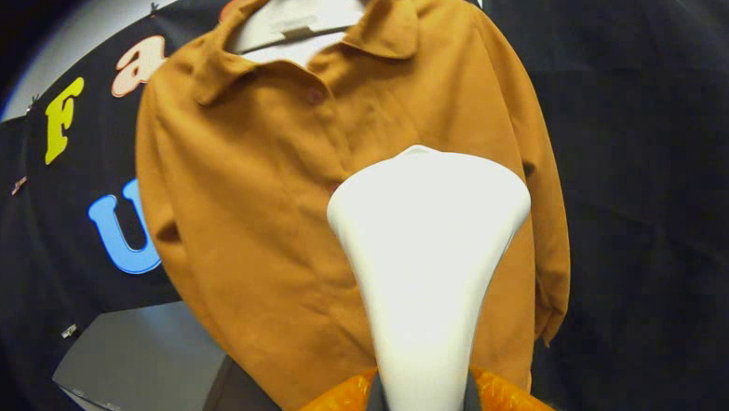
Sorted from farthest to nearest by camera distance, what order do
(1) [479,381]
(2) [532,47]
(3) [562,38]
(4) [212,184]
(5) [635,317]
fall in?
(2) [532,47], (3) [562,38], (5) [635,317], (4) [212,184], (1) [479,381]

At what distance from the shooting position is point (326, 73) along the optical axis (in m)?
0.252

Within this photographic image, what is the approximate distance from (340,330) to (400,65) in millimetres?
296

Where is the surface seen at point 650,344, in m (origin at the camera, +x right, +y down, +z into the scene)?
(0.683, 0.375, 0.415)

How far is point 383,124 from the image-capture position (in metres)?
0.262

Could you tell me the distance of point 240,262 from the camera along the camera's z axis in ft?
0.918

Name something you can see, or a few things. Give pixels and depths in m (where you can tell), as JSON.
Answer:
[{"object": "brown collared shirt", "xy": [268, 199], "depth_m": 0.274}, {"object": "white hanger", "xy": [302, 8]}, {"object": "white garment steamer", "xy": [427, 265], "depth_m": 0.119}]

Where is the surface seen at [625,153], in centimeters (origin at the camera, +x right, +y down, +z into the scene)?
(56.6, -16.0, 48.9)

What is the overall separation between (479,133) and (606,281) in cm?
66.6

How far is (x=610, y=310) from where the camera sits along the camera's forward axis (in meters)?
0.557

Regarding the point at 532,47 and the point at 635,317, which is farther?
the point at 532,47

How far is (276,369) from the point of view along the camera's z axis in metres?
0.283

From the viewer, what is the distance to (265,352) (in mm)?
284

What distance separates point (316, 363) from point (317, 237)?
0.515 feet

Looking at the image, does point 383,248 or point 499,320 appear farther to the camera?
point 499,320

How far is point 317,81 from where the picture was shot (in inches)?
9.61

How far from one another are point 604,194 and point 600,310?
14.57 inches

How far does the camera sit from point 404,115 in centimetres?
25.8
